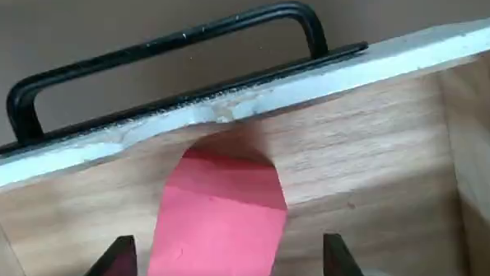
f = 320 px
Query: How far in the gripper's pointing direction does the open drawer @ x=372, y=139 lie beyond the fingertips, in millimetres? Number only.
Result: 57
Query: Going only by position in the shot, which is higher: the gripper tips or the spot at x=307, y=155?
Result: the spot at x=307, y=155
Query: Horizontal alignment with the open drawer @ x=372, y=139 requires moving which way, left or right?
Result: right
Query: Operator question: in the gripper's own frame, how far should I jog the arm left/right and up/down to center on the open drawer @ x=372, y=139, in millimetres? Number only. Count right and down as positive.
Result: 88, -38
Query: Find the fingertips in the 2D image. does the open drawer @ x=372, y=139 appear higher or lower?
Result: higher
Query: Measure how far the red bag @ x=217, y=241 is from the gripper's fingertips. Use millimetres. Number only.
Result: 10
